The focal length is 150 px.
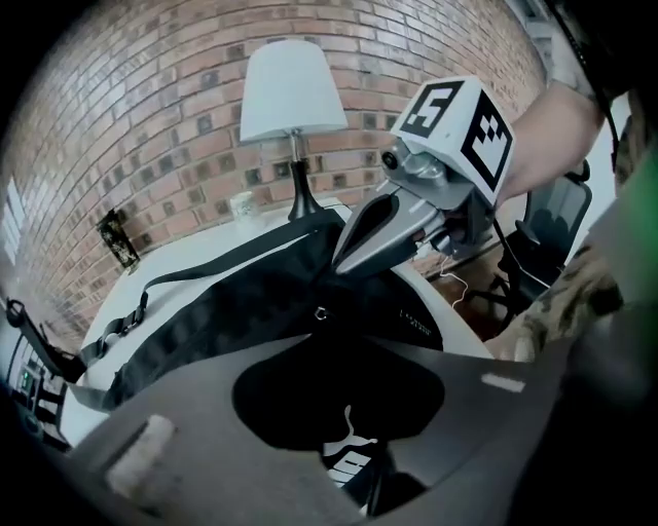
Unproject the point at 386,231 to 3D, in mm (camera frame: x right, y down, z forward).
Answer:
(46, -23, 120)

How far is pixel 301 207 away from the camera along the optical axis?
14.17 inches

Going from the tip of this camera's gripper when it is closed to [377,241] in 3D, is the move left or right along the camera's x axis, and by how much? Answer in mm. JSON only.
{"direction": "right", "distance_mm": 31}

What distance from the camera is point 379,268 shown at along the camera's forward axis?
0.13 metres

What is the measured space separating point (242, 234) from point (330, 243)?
0.872 feet

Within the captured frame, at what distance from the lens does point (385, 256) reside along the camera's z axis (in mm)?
123

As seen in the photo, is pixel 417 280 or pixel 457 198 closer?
pixel 457 198

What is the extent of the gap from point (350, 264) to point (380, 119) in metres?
0.52

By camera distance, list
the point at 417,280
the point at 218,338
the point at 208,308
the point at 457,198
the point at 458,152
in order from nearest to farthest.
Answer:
the point at 458,152 < the point at 457,198 < the point at 218,338 < the point at 208,308 < the point at 417,280

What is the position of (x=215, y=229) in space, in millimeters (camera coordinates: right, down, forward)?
(-340, -89, 396)

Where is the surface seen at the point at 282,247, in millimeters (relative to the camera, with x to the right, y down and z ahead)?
(-90, -24, 287)

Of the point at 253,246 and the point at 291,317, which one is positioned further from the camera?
the point at 253,246

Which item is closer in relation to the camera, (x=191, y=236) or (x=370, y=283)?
(x=370, y=283)

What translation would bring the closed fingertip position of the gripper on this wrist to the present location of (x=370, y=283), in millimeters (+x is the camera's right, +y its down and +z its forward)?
(33, -30, 40)

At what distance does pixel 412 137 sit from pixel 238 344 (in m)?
0.21

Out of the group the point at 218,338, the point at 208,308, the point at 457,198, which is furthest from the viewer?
the point at 208,308

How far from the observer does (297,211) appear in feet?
1.20

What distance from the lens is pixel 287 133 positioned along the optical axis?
0.26m

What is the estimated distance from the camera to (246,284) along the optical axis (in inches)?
6.08

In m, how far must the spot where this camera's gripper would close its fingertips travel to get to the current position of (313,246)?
0.11

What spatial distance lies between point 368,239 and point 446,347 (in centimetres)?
13.6

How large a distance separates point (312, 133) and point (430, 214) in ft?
1.40

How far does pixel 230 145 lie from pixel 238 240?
0.857 ft

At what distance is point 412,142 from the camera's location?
0.09 meters

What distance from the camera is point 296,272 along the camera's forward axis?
0.17 metres

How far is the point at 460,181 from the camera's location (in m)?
0.08

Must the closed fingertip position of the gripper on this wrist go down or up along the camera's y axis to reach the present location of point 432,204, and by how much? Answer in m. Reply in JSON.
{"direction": "up", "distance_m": 0.092}
